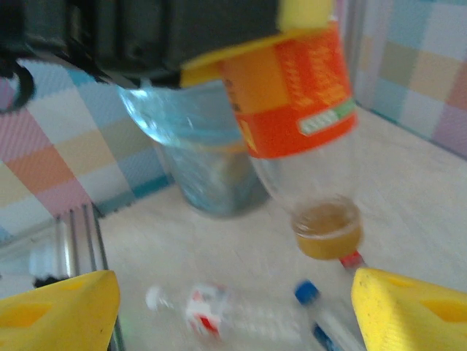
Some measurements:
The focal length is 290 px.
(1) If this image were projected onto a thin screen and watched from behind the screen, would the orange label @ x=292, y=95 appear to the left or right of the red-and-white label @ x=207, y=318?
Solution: Left
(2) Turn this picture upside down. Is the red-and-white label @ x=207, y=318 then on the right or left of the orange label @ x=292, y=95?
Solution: Right
